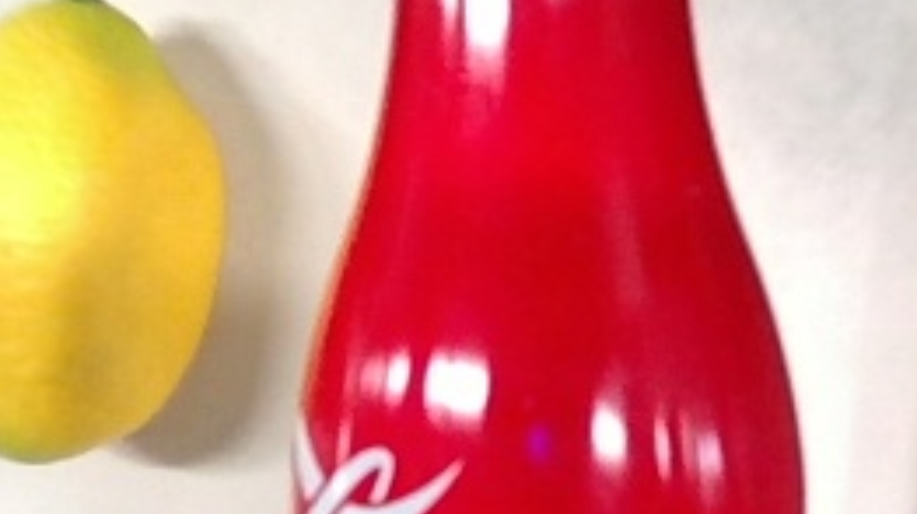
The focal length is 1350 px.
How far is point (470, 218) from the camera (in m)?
0.107
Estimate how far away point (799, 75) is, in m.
0.258
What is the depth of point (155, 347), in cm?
24.3
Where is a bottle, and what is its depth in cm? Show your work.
Pixel: (547, 445)
Endpoints: (306, 386), (789, 386)
Apparent size = 789 - 306 = 483 px
Physical size ≈ 4.1 cm
Depth = focal length · physical size / apparent size = 1350 · 4.1 / 483 = 11.5 cm
